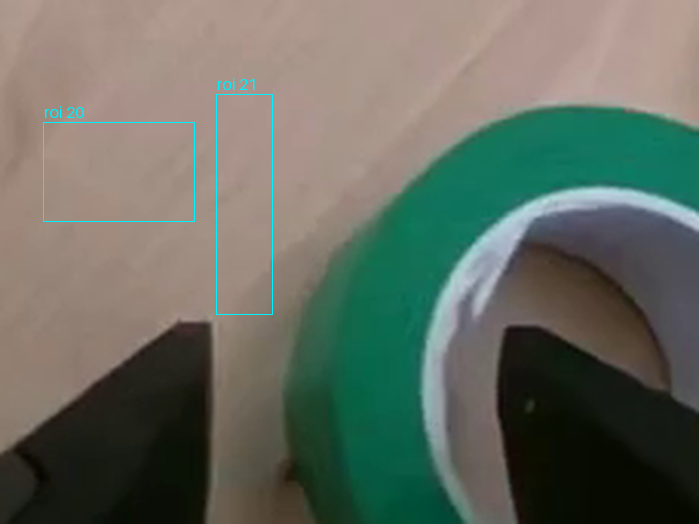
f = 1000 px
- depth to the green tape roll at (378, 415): 9 cm
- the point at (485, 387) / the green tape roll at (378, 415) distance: 3 cm
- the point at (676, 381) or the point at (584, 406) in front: The point at (584, 406)
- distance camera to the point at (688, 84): 13 cm
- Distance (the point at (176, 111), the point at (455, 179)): 4 cm
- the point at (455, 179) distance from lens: 10 cm
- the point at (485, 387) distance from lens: 12 cm
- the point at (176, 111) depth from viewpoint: 12 cm
